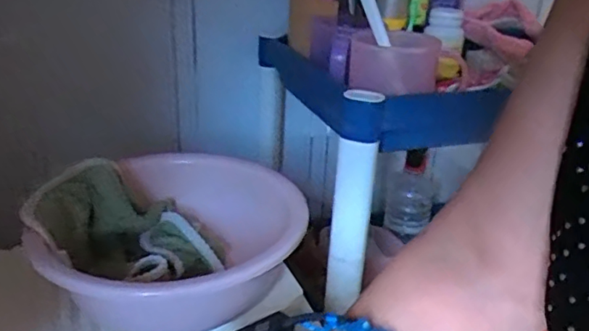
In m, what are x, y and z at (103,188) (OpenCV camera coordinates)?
(-0.175, 0.021, 0.508)

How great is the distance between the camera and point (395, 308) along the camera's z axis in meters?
0.326

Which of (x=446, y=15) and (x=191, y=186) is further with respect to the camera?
(x=446, y=15)

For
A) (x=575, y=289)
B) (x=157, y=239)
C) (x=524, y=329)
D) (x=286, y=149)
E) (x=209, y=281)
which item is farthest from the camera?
(x=286, y=149)

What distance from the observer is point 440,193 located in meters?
0.839

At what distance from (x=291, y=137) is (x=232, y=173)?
0.308 meters

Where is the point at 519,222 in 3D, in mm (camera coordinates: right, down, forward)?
(120, 30, 295)

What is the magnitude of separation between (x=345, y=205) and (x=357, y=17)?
20.1 cm

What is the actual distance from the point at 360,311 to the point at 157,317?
148 millimetres

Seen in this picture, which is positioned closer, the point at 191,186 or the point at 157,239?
the point at 157,239

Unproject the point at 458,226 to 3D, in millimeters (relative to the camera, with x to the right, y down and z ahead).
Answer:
(95, 35, 323)

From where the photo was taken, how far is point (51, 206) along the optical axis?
469 millimetres

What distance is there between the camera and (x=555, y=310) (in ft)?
0.826

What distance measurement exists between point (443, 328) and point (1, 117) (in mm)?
722

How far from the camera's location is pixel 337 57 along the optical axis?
568 millimetres

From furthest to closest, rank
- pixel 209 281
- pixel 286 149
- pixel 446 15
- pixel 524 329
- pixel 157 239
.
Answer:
1. pixel 286 149
2. pixel 446 15
3. pixel 157 239
4. pixel 209 281
5. pixel 524 329

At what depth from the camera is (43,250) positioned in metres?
0.402

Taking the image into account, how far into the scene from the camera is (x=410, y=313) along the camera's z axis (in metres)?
0.323

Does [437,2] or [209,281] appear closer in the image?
[209,281]

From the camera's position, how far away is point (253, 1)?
78.6cm

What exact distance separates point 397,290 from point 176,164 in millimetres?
298

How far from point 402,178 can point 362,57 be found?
0.325 meters

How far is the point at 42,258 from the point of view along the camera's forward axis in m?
0.394
